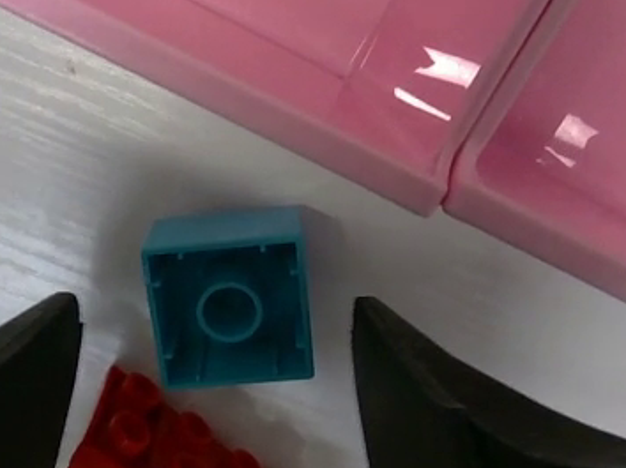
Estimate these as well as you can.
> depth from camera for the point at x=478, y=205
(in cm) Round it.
It's 8 centimeters away.
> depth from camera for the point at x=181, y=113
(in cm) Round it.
It's 14 centimeters away.
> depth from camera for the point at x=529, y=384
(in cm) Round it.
It's 17 centimeters away.
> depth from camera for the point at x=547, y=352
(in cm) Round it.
It's 17 centimeters away.
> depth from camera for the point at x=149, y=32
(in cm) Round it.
It's 7 centimeters away.
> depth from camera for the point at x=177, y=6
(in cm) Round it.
It's 13 centimeters away.
